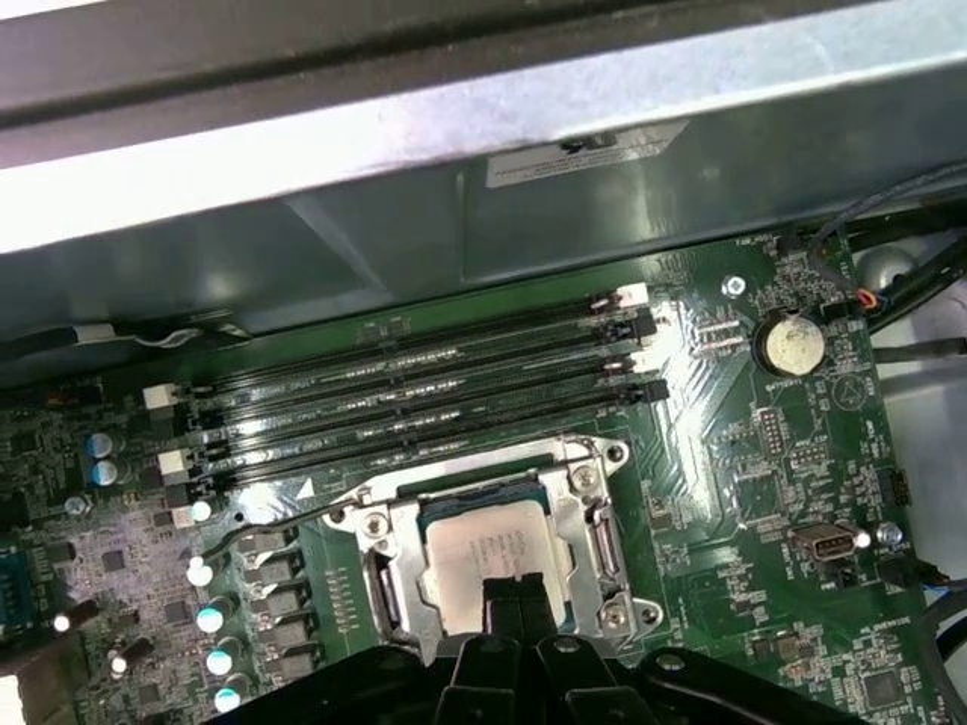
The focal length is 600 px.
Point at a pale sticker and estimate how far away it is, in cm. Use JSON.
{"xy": [582, 159], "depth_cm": 9.4}
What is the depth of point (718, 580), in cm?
20.2
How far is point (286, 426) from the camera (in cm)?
19.5
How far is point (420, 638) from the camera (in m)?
0.19
